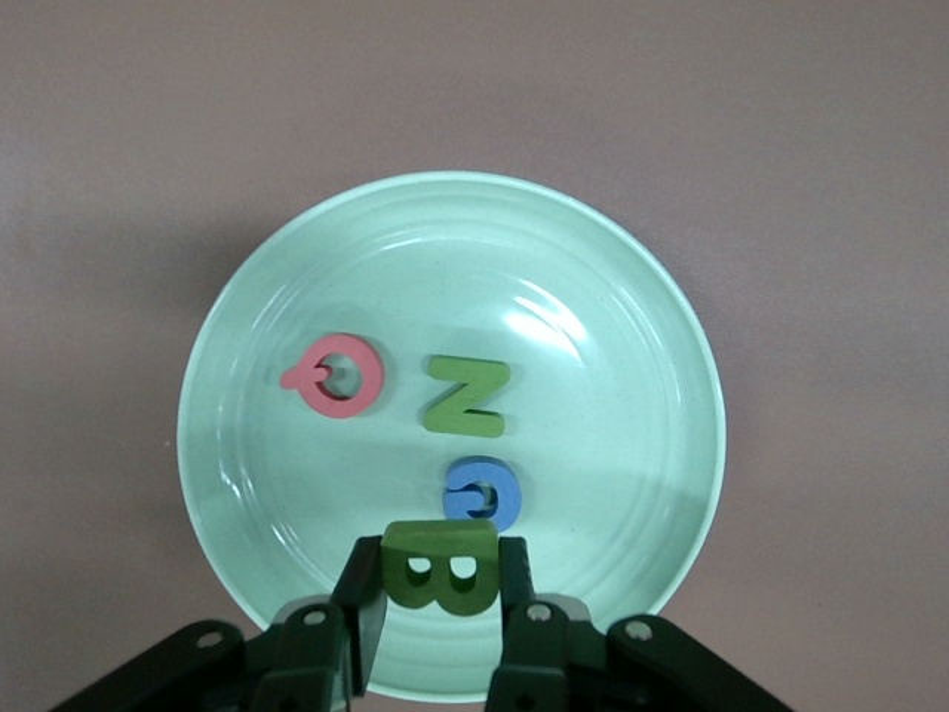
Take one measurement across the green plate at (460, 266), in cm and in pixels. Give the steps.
Real span: about 19.3 cm
Opposite edges: (181, 397), (723, 402)
Span in the image = sqrt((723 - 181)^2 + (402 - 397)^2) = 542 px
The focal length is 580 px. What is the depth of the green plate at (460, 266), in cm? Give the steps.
Distance = focal length * real span / span in the image = 580 * 19.3 / 542 = 20.7 cm
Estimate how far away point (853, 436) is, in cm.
23.4
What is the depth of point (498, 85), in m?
0.213
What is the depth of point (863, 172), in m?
0.221
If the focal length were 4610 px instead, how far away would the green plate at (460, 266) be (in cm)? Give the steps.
Distance = focal length * real span / span in the image = 4610 * 19.3 / 542 = 164.2 cm
